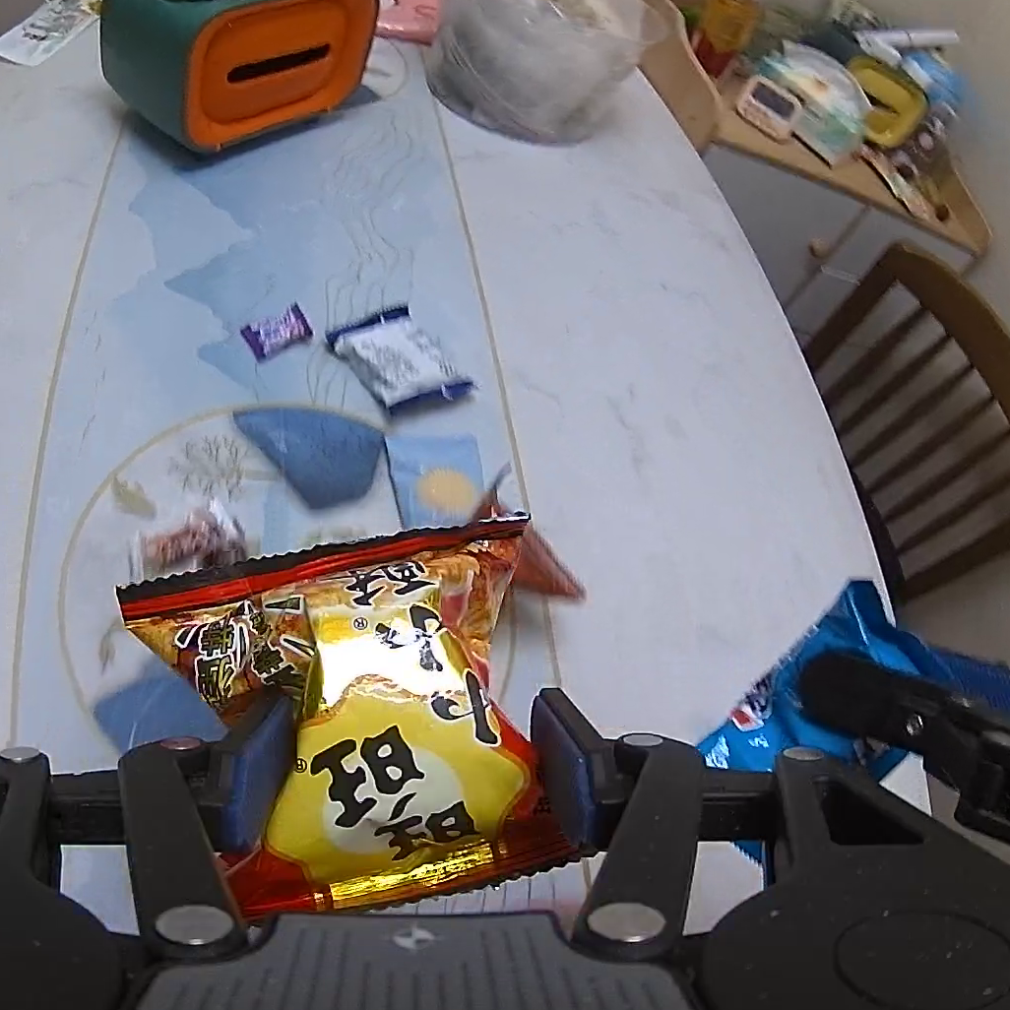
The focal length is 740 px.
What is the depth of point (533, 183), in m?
0.615
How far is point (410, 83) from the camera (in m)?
0.657
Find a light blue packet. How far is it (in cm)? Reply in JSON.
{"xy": [440, 481], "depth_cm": 44.5}
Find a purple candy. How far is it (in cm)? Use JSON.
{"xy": [278, 329], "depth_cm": 46.0}
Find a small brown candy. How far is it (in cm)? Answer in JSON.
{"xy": [187, 545], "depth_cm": 38.4}
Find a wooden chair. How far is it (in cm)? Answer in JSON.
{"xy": [941, 417], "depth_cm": 88.1}
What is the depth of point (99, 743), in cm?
33.2
